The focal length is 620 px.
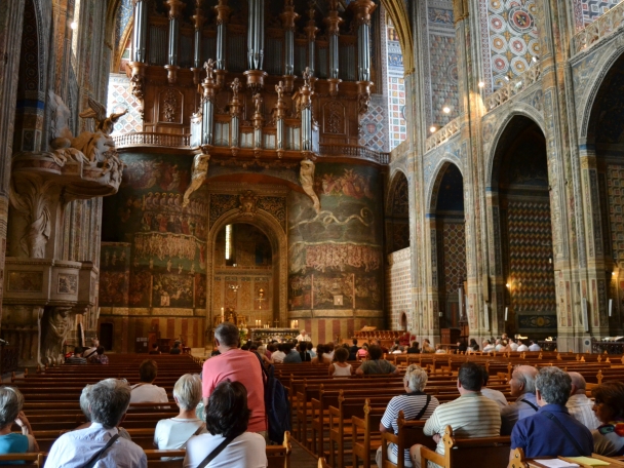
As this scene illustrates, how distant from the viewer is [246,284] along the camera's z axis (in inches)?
1304

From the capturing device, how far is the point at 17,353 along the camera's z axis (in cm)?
1304

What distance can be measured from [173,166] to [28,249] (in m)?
15.1

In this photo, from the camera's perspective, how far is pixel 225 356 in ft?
14.1

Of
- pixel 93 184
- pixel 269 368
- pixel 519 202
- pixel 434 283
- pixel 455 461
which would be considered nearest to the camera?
pixel 455 461

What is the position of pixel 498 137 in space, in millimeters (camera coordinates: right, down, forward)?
(6380, -3324, 21413)

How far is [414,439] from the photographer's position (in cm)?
480

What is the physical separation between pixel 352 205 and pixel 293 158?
12.2ft

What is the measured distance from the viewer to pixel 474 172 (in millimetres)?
22669

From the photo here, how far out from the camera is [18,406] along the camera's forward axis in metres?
3.74

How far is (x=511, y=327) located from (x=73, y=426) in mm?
18517

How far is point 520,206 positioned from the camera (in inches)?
883

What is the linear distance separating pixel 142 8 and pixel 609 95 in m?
21.5

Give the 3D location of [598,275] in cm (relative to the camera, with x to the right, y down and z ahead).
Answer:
(778, 113, 1702)

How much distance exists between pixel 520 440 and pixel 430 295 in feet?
75.5

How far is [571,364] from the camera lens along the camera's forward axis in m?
10.6

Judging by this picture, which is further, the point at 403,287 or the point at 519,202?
the point at 403,287

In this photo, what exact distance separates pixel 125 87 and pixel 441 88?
1535 cm

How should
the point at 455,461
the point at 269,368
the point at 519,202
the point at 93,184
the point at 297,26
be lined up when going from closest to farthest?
the point at 455,461 → the point at 269,368 → the point at 93,184 → the point at 519,202 → the point at 297,26

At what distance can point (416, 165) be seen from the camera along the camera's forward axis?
91.1 feet

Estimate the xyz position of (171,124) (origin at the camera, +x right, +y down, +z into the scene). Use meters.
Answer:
(-6.67, -5.20, 29.42)

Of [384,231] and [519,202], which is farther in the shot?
[384,231]

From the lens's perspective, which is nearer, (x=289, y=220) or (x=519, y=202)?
(x=519, y=202)
